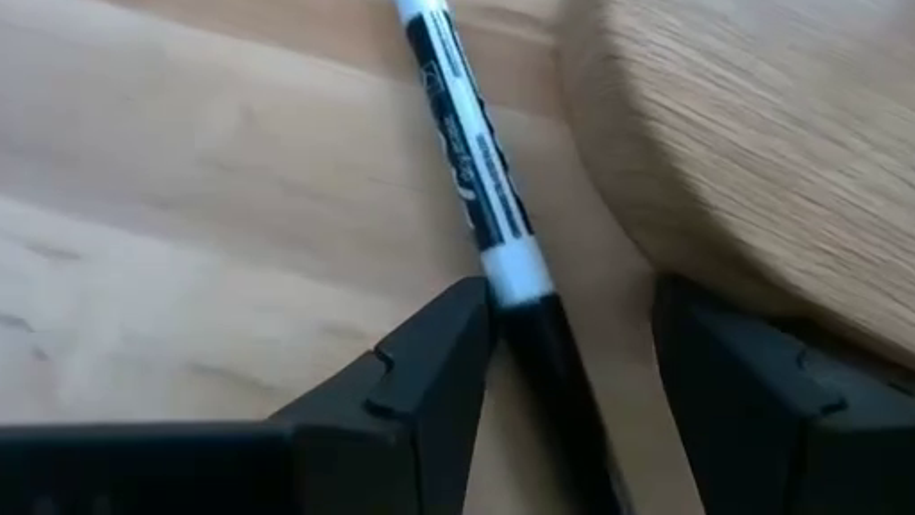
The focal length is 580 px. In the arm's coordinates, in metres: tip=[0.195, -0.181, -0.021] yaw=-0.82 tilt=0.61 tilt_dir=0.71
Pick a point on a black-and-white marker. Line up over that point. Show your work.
Black-and-white marker: at (456, 143)
Going straight down, the gripper lands at: (574, 297)
Error right in the picture ~ -0.022 m
Error up in the picture ~ 0.028 m
Picture right, in the arm's axes = (cos(yaw), sin(yaw)) = (cos(-0.82), sin(-0.82)) = (0.682, -0.731)
Picture up, in the arm's axes = (-sin(yaw), cos(yaw)) = (0.731, 0.682)
Move = error right * picture right + error up * picture up = -0.022 * (0.682, -0.731) + 0.028 * (0.731, 0.682) = (0.005, 0.035) m
Target = tip + move = (0.195, -0.181) + (0.005, 0.035) = (0.200, -0.146) m
Length of the move = sqrt(0.005**2 + 0.035**2) = 0.035 m
Lined up to begin with (within 0.02 m)? 0.035 >= 0.02, so no
